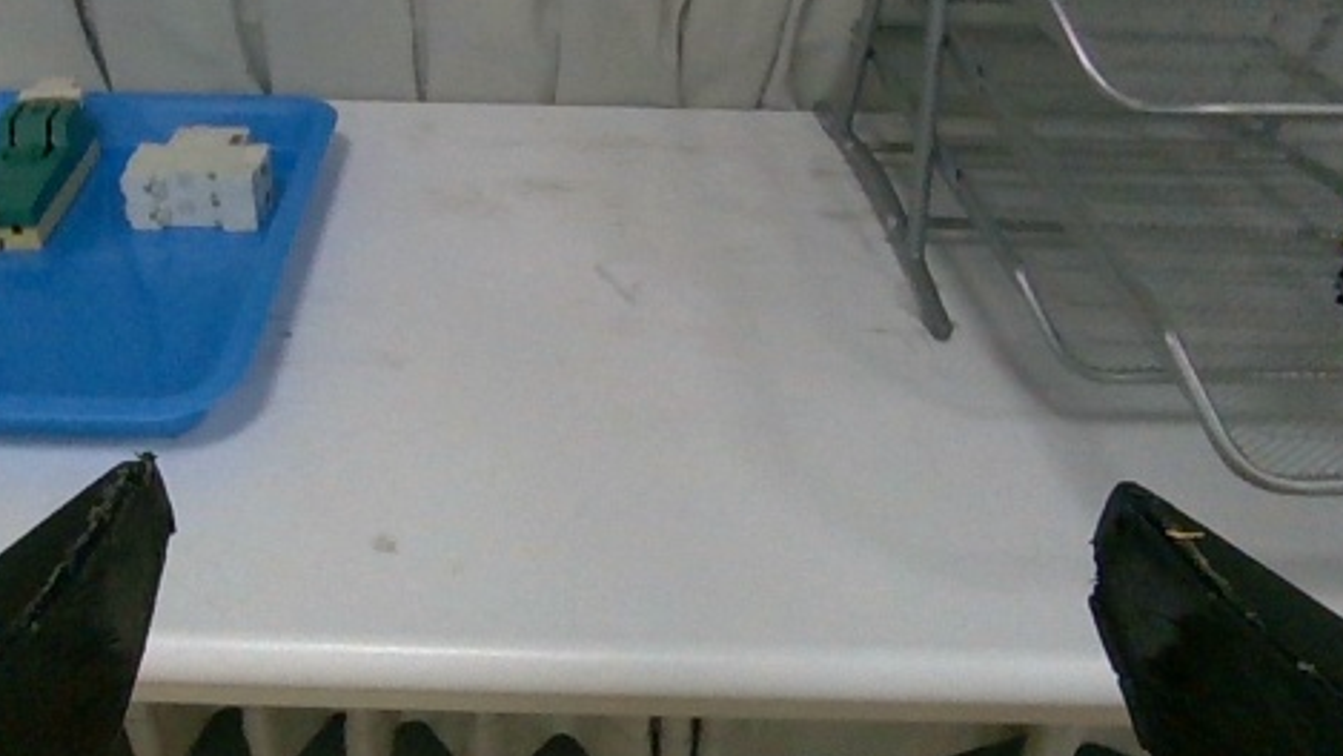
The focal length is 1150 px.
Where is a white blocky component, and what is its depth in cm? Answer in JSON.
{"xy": [199, 181], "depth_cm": 63.7}
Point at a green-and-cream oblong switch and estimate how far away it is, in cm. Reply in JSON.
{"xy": [27, 173], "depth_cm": 65.1}
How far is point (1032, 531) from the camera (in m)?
0.46
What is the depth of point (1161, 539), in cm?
9.0
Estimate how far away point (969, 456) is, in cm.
50.1
